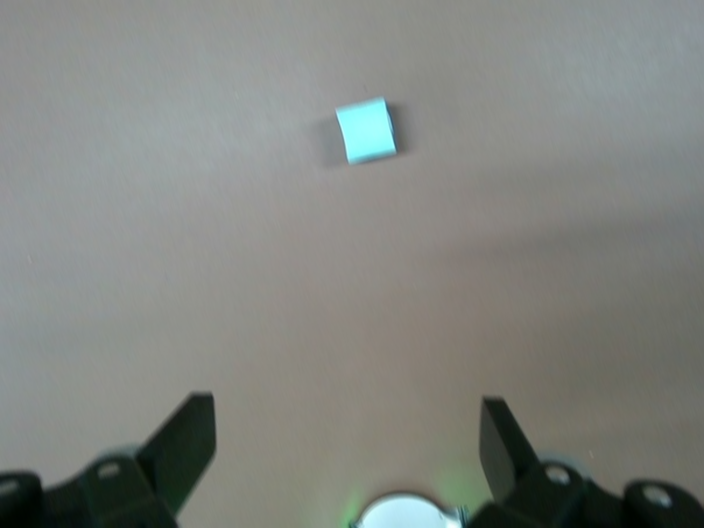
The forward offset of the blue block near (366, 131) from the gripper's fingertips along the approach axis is thirty-nine centimetres.
